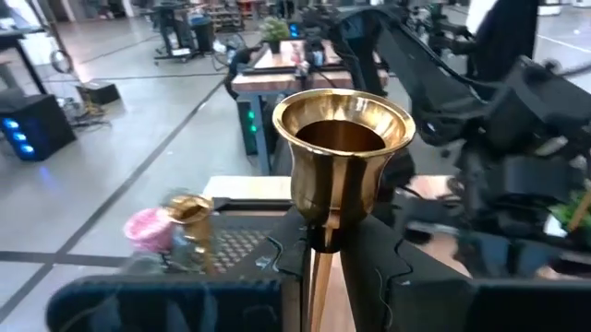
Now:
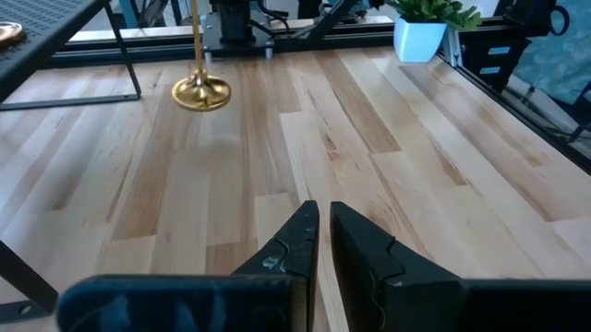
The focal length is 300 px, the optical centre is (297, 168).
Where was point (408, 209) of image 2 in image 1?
out of view
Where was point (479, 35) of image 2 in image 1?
out of view
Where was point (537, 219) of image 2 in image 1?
out of view
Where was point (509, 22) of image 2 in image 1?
out of view
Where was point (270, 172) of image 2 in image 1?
out of view
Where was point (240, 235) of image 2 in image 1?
out of view
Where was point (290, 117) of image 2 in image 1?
out of view
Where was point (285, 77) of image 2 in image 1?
hidden
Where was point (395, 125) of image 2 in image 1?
out of view
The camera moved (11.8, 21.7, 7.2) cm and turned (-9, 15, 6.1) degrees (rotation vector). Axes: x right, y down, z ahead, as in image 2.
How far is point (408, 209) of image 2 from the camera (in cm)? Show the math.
Match in image 1: out of view, so can't triangulate
Estimated depth ≈ 28.5 cm
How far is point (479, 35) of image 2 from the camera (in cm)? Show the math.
Match in image 1: out of view, so can't triangulate
Estimated depth ≈ 57.1 cm
